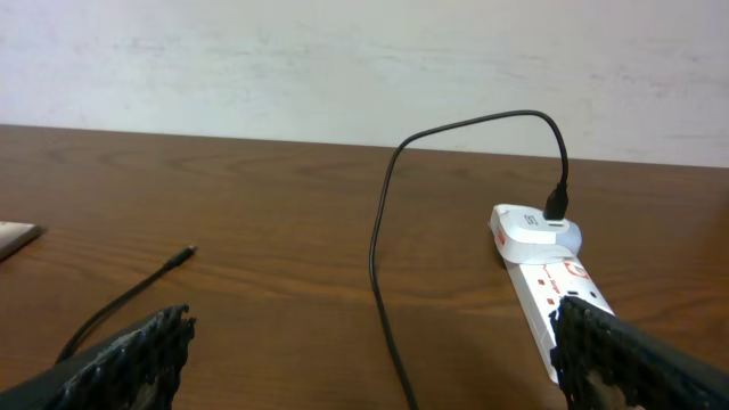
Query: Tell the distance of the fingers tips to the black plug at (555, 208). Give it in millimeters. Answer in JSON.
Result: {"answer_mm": 314}
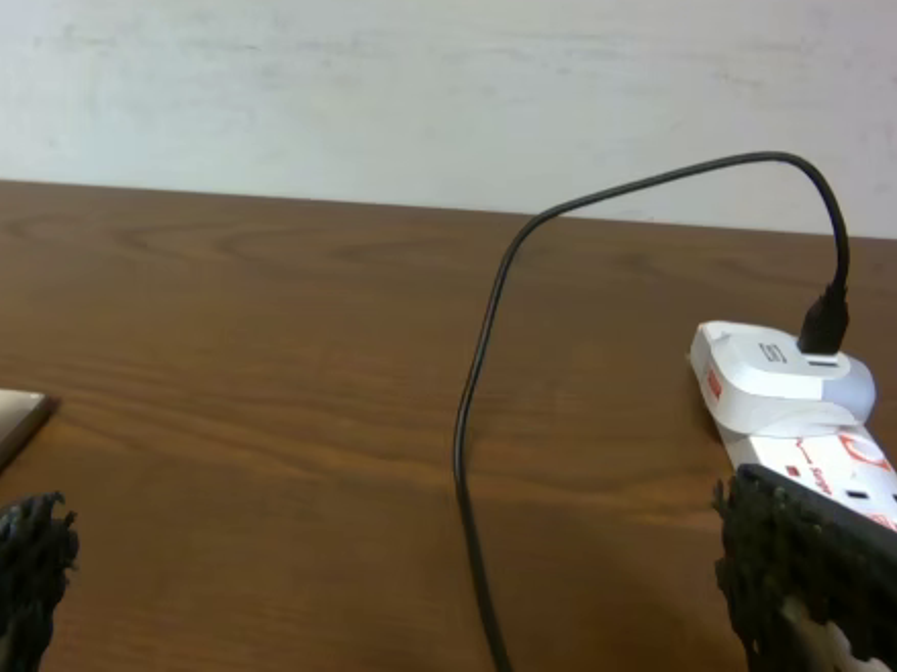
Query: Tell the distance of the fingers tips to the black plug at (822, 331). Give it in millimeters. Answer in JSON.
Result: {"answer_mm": 307}
